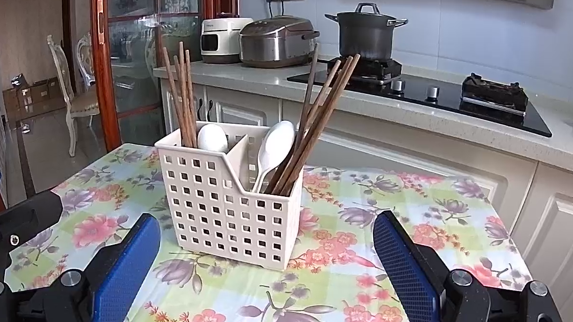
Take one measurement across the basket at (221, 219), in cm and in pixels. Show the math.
Physical span ~ 16.0 cm
Edge pixels: (220, 256), (232, 124)
Span in the image = sqrt((232 - 220)**2 + (256 - 124)**2) = 133 px
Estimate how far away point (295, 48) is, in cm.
121.4
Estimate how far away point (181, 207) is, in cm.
32.4
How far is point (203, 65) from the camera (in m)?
1.38
